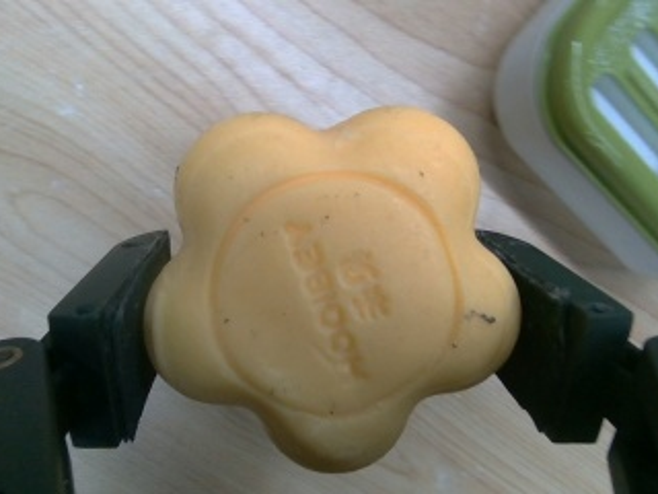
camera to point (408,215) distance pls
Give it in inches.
2.3 in
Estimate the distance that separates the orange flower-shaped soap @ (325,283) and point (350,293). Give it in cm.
0.3 cm
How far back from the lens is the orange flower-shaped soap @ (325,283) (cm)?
5.7 cm
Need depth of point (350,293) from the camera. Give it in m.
0.057 m
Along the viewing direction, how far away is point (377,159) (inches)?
2.3 in
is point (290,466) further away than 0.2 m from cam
No
